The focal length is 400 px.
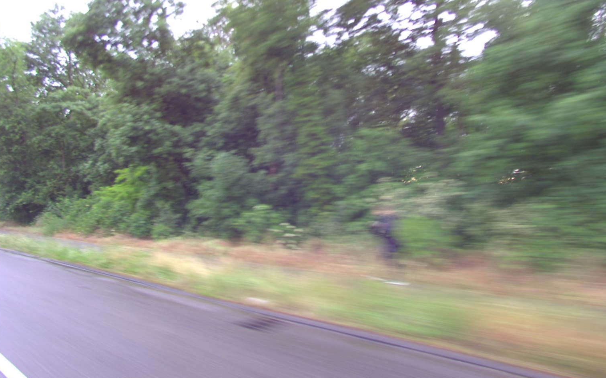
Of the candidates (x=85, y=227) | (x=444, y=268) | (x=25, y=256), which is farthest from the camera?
(x=85, y=227)

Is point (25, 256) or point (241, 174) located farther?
point (241, 174)

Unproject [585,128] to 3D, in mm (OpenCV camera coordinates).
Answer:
(6405, -1345, 9095)

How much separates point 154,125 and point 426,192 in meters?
13.8

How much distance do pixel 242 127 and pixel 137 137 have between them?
727cm

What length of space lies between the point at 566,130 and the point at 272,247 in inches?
361

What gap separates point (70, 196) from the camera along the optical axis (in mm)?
32227

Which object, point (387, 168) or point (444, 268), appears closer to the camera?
point (444, 268)

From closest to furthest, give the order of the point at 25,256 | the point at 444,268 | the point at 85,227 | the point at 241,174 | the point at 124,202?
the point at 444,268 < the point at 25,256 < the point at 241,174 < the point at 85,227 < the point at 124,202

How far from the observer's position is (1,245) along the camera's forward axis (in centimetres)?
1785

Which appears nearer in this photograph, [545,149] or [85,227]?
[545,149]

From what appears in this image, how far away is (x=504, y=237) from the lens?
409 inches

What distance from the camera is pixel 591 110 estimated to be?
8.41 metres

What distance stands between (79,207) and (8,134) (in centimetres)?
1200

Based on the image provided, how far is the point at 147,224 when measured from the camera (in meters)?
20.9

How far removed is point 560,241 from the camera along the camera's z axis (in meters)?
8.46

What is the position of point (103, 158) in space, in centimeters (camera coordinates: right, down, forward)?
(-1511, -225, 3031)

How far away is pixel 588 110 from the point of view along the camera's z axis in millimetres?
9792

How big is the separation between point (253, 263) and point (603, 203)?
9092mm

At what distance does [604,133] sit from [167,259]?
422 inches

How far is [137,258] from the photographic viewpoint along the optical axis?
10.3 meters

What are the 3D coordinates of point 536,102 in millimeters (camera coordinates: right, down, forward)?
(6224, -2248, 10718)

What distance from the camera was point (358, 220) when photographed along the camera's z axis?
49.4 ft
